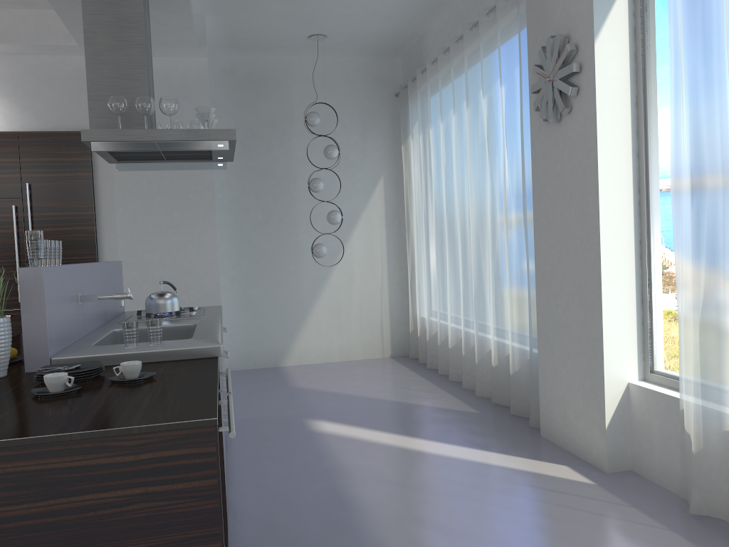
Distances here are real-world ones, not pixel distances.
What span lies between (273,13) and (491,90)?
7.48 feet

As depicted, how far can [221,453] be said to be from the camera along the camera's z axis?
2.28 metres

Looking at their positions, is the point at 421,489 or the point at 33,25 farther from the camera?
the point at 33,25

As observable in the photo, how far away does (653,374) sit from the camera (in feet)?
11.4

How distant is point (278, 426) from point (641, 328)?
2655mm

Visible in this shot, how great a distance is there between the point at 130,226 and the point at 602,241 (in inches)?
171

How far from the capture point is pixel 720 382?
281cm

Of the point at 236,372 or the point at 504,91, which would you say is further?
the point at 236,372

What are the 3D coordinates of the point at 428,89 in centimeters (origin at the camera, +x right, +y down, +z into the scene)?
(62, -180, 619)

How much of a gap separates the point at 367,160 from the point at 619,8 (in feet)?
13.6

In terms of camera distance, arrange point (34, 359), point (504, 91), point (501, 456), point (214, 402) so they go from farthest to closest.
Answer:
point (504, 91), point (501, 456), point (34, 359), point (214, 402)

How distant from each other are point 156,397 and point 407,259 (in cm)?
526

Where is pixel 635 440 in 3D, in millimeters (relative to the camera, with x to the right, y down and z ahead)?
(1501, 925, 3499)

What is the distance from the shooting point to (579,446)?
3788 millimetres

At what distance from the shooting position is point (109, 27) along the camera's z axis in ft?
13.3

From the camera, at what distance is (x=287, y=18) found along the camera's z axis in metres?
5.96

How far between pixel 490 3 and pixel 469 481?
362 centimetres

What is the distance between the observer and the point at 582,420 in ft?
12.2

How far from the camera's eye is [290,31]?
249 inches

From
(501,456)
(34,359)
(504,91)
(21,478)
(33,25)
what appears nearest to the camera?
(21,478)

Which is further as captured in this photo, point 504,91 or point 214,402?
point 504,91

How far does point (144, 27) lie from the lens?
4.10 meters

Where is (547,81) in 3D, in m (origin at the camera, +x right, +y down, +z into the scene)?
(1.10, -1.16, 3.81)
